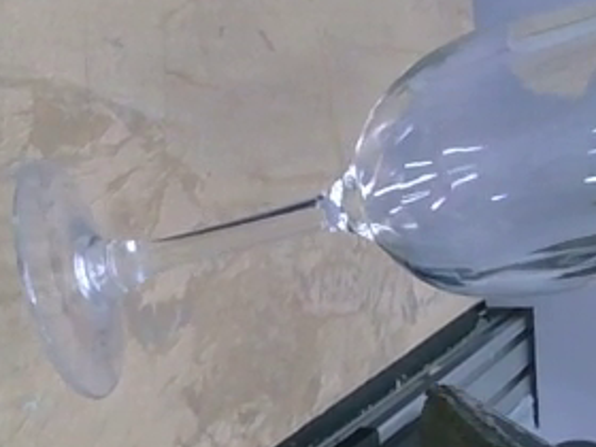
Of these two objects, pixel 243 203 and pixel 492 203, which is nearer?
pixel 492 203

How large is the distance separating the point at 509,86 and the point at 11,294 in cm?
17.3

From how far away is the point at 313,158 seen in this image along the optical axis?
0.472 meters

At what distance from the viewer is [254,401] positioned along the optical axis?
419 mm

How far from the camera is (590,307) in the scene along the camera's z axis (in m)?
0.733

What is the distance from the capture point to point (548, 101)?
21.5 cm

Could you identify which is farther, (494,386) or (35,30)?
(494,386)

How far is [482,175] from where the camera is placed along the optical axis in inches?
8.51

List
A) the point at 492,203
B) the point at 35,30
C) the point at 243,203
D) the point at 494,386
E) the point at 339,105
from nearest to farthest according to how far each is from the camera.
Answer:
the point at 492,203, the point at 35,30, the point at 243,203, the point at 339,105, the point at 494,386

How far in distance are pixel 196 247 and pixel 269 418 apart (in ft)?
0.321

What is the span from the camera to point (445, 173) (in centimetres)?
21.8

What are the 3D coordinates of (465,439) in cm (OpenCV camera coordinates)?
(2.2, 3.0, 12.7)

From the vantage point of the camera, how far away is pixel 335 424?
48.6 centimetres

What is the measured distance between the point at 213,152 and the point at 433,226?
0.629 feet

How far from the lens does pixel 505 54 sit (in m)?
0.222

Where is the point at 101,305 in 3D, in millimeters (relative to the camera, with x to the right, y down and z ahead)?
(-73, 30, 333)

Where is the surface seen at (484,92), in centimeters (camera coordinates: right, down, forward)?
(4.2, -3.0, 21.8)

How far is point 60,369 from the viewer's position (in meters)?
0.314

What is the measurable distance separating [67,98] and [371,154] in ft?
0.464

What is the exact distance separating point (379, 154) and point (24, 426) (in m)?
0.159

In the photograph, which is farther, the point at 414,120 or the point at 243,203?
the point at 243,203

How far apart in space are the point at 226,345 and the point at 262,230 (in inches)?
2.34

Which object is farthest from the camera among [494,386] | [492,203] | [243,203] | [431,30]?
[494,386]
